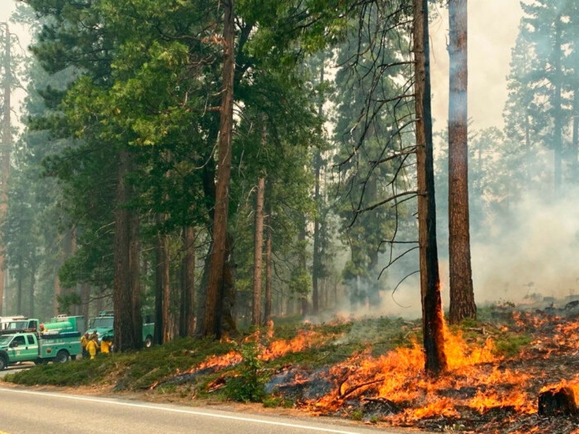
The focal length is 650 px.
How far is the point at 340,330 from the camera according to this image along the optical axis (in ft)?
75.1

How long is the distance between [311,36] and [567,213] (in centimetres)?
3228

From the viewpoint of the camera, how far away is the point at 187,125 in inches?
907

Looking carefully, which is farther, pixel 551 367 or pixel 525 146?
pixel 525 146

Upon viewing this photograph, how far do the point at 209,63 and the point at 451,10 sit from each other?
866 cm

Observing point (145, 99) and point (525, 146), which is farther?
point (525, 146)

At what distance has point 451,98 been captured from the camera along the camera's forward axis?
18.8 meters

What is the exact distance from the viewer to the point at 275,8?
18.9 metres

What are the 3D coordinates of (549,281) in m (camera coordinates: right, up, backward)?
(13.77, -3.44, -34.38)

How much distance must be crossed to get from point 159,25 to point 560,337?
16580mm

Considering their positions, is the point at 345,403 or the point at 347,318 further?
the point at 347,318

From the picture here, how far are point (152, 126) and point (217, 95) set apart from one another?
3.04 m

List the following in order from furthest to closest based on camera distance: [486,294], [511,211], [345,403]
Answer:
1. [511,211]
2. [486,294]
3. [345,403]

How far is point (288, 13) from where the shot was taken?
20719 mm

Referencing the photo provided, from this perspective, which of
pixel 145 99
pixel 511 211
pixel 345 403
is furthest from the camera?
pixel 511 211

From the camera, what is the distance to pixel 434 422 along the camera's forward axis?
11014 mm

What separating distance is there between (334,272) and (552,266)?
34.3 meters

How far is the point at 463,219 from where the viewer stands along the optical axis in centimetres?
1787

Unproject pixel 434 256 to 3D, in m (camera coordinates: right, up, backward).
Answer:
(3.05, -0.84, -13.68)

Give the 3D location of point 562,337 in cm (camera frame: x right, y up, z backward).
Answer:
(694, -307, -1652)

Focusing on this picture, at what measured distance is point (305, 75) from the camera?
75.8 feet

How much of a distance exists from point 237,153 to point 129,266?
6815 mm

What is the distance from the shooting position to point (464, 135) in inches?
733
